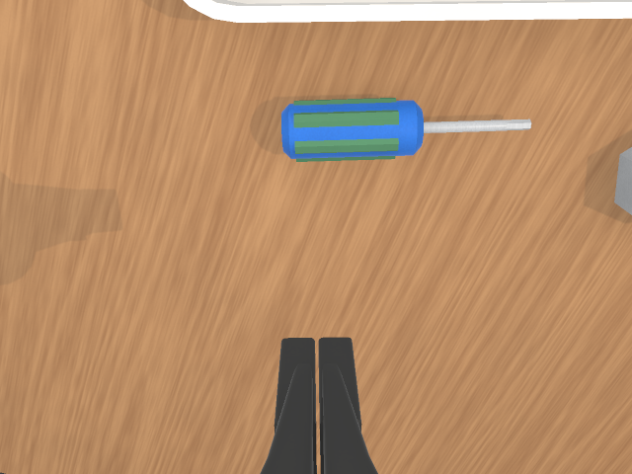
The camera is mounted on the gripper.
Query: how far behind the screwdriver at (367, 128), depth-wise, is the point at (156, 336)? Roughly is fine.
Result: 66 mm
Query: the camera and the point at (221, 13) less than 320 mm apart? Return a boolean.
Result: true
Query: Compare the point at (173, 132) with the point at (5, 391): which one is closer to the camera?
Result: the point at (173, 132)
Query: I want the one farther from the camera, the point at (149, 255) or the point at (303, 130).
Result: the point at (149, 255)
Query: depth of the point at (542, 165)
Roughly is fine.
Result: 237 mm
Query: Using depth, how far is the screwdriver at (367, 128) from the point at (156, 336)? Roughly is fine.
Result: 150 mm
